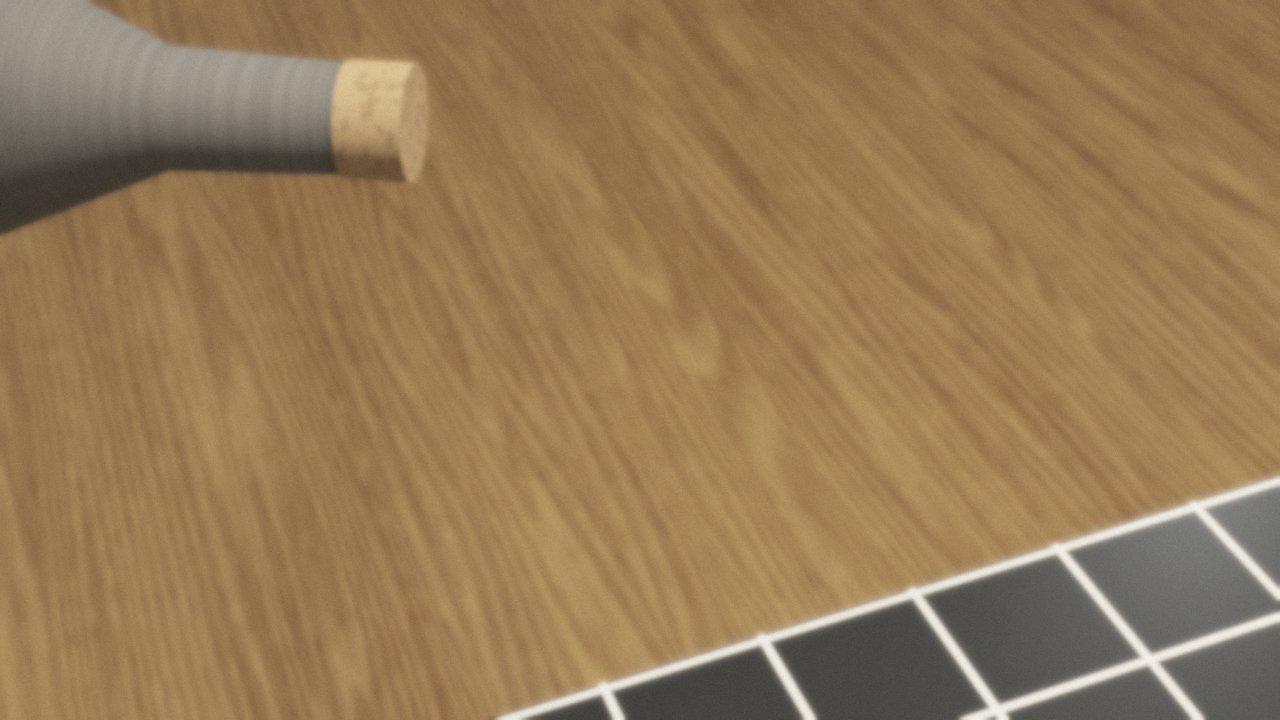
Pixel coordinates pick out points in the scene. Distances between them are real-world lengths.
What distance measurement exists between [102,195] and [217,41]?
2.561 metres

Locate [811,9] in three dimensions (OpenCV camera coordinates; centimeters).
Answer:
(28.2, -57.6, 293.2)

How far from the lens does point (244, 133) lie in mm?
440

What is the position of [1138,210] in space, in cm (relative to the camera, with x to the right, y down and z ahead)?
(67.8, -20.3, 242.7)

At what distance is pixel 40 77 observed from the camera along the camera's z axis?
0.433 metres

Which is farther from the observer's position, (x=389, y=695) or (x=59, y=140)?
(x=389, y=695)

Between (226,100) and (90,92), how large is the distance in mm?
33

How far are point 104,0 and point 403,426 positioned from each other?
4.344 feet

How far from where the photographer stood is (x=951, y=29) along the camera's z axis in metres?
2.859

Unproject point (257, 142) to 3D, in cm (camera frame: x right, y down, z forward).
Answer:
(-9.4, -5.4, 44.1)

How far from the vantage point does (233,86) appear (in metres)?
0.439

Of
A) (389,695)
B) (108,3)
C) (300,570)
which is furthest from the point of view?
(108,3)

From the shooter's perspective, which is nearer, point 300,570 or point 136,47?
point 136,47

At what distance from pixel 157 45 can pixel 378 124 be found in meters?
0.063

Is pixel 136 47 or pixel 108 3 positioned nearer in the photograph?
pixel 136 47

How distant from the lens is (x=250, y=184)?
2.559 m

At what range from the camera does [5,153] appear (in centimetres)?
43.5

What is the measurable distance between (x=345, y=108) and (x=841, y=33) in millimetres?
2501

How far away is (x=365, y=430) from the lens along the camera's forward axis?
211.2 cm

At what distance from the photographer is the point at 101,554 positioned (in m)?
1.959

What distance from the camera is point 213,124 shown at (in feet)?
1.442

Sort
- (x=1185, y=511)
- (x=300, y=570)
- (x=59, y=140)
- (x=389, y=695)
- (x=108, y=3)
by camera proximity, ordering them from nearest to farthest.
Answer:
(x=59, y=140)
(x=1185, y=511)
(x=389, y=695)
(x=300, y=570)
(x=108, y=3)

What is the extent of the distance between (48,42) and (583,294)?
188.2cm
